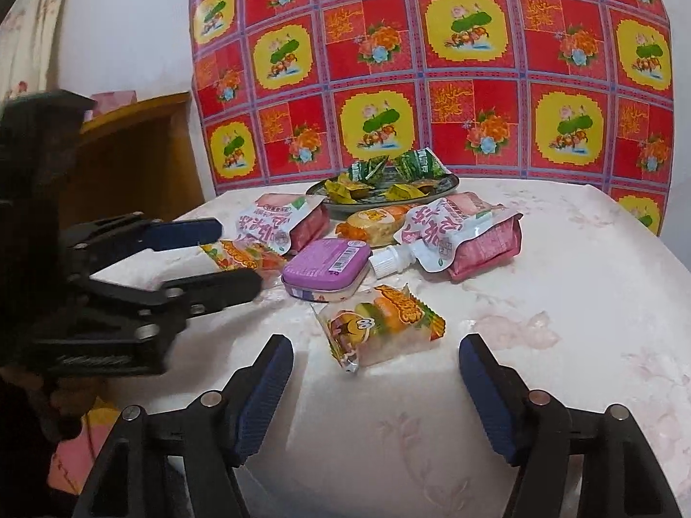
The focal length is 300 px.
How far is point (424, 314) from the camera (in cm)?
12.8
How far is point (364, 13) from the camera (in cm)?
32.8
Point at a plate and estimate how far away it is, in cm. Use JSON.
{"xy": [450, 181], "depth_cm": 32.2}
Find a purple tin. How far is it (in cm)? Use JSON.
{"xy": [327, 273], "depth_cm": 16.9}
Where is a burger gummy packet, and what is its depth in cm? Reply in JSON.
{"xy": [383, 323], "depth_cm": 12.2}
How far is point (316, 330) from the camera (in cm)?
15.0
